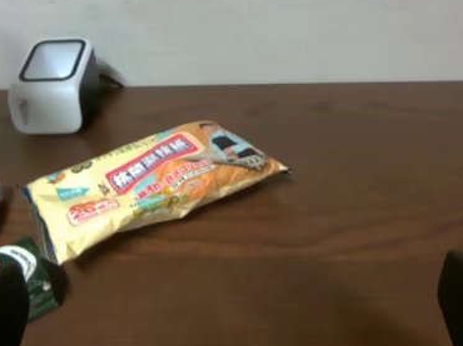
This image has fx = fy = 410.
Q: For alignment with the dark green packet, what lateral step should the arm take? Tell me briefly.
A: Probably 15.3 cm left.
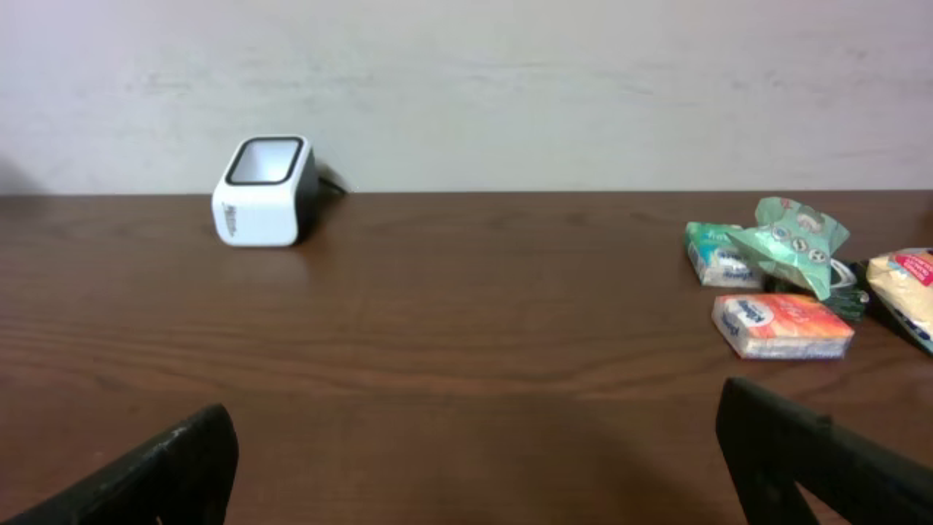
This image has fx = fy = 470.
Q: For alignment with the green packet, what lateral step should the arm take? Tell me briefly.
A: Probably 25.2 cm right.
